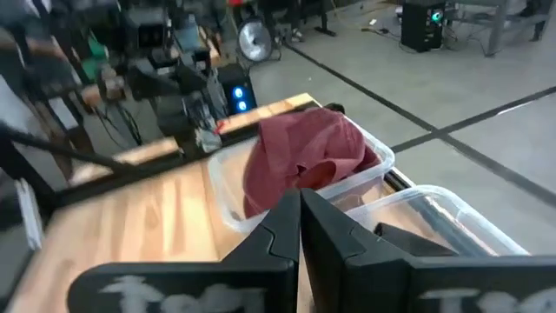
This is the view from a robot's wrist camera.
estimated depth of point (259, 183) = 19 inches
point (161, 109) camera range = 26 inches
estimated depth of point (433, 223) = 14 inches
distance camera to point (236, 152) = 20 inches
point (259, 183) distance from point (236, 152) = 3 inches
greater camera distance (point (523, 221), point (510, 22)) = point (510, 22)
